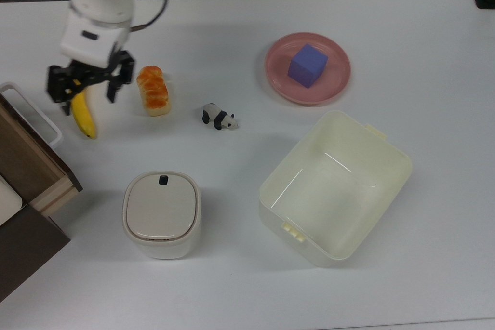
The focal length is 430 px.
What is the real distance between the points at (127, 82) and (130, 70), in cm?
2.8
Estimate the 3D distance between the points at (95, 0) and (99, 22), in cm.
3.1
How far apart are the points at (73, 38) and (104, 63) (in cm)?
5.0
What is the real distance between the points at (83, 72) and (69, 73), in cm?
2.1
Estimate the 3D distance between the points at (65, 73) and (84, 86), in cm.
3.9
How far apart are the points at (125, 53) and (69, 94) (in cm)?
11.7
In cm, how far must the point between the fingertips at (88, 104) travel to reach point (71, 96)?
6.8
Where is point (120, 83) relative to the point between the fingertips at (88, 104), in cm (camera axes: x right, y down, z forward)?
6.0, -3.6, -1.2
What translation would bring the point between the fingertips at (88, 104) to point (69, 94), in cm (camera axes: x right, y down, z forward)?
-0.9, -0.7, -7.1
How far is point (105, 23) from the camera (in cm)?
58.5
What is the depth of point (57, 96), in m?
0.682
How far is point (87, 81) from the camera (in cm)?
68.8
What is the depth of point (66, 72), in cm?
66.3
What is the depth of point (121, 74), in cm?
76.5
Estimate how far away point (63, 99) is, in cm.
70.5
